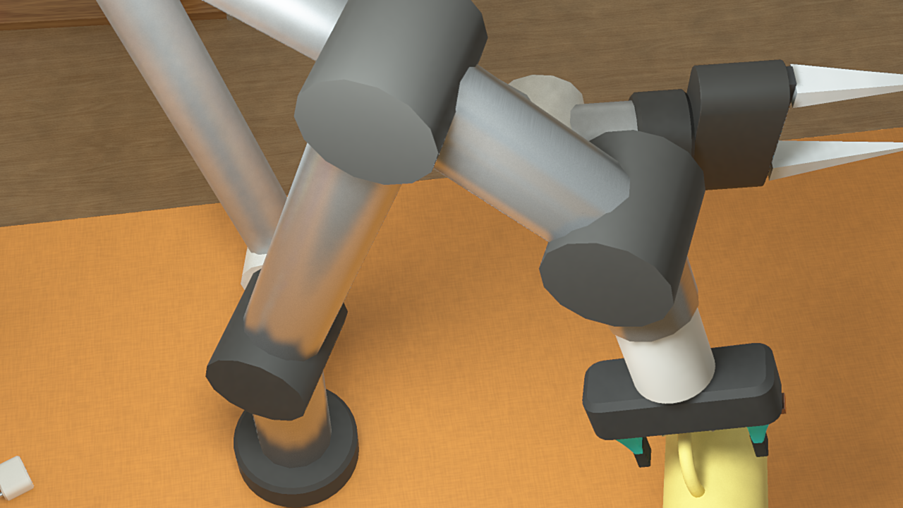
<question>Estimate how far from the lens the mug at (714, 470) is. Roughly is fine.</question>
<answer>973 millimeters</answer>
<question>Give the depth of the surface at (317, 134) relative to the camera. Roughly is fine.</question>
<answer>745 millimeters</answer>
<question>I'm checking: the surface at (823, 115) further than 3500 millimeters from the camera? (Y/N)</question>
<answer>N</answer>
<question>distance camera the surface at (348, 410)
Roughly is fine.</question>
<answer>1197 millimeters</answer>
